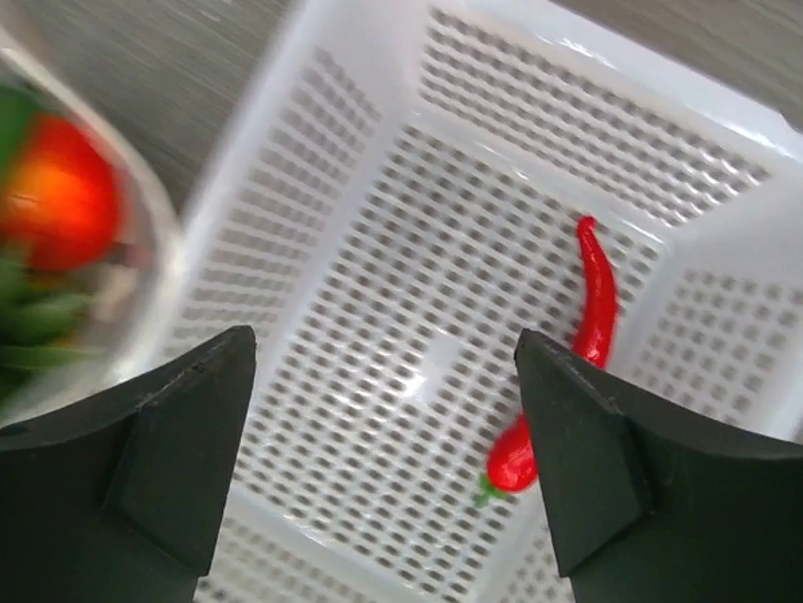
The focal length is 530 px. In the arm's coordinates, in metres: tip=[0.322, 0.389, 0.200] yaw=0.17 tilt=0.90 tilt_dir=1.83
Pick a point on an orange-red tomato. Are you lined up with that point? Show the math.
Orange-red tomato: pixel (55, 199)
Going straight down, the gripper lands at: (420, 313)
Offset right in the picture: about -0.162 m
Offset up in the picture: about 0.056 m
Picture right, in the arm's axes = (cos(yaw), sin(yaw)) = (cos(0.17), sin(0.17)) = (0.986, 0.169)
Picture up, in the arm's axes = (-sin(yaw), cos(yaw)) = (-0.169, 0.986)
Move = offset right * picture right + offset up * picture up = -0.162 * (0.986, 0.169) + 0.056 * (-0.169, 0.986) = (-0.169, 0.028) m
Goal = tip + move = (0.322, 0.389) + (-0.169, 0.028) = (0.153, 0.417) m
Length of the move = sqrt((-0.169)^2 + 0.028^2) = 0.171 m
Lined up (within 0.02 m)? 0.171 >= 0.02, so no
